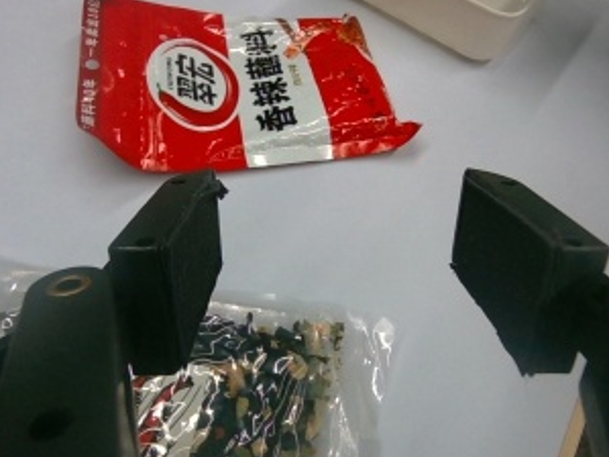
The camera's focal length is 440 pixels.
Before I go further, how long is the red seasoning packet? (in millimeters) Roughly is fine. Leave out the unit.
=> 204
